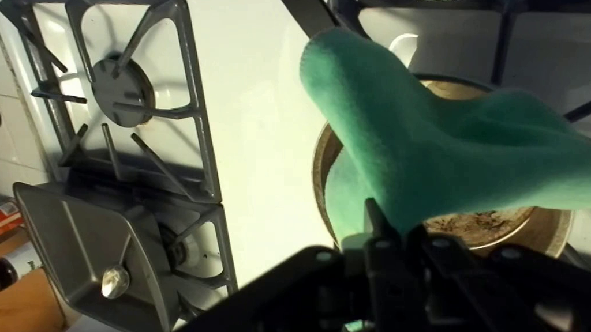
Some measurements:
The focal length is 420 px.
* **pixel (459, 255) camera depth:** 119 millimetres
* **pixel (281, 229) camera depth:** 481 millimetres
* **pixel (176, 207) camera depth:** 537 millimetres
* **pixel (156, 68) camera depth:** 465 millimetres
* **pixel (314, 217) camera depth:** 448 millimetres
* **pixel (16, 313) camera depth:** 722 millimetres
